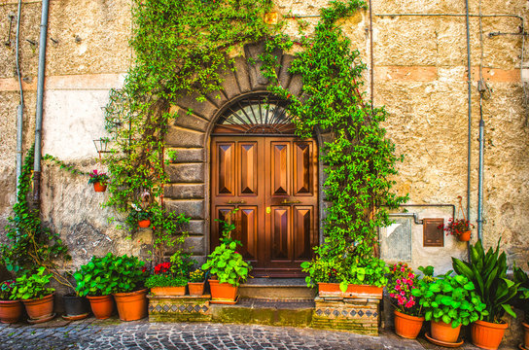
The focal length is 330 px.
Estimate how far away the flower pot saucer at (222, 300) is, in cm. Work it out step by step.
Opposite edges: (209, 302), (238, 300)
Real size ≈ 36.9 cm
Apparent size = √((238 − 209)² + (302 − 300)²) = 29 px
Depth = focal length × real size / apparent size = 330 × 36.9 / 29 = 419.9 cm
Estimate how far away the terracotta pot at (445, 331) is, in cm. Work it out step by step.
Opposite edges: (430, 329), (459, 334)
Real size ≈ 33.7 cm
Apparent size = √((459 − 430)² + (334 − 329)²) = 29 px
Depth = focal length × real size / apparent size = 330 × 33.7 / 29 = 383.5 cm
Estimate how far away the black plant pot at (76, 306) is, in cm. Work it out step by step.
Opposite edges: (62, 305), (89, 305)
Real size ≈ 35.4 cm
Apparent size = 89 − 62 = 27 px
Depth = focal length × real size / apparent size = 330 × 35.4 / 27 = 432.7 cm
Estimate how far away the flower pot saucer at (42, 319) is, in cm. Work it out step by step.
Opposite edges: (27, 321), (55, 315)
Real size ≈ 38.4 cm
Apparent size = √((55 − 27)² + (321 − 315)²) = 29 px
Depth = focal length × real size / apparent size = 330 × 38.4 / 29 = 437.0 cm
